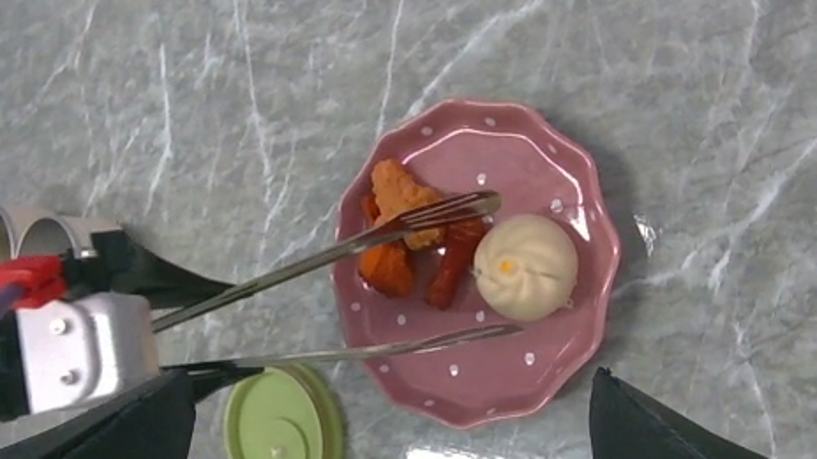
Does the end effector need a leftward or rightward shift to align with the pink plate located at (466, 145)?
Confirmed: right.

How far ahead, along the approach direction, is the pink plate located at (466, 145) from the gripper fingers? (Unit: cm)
About 27cm.

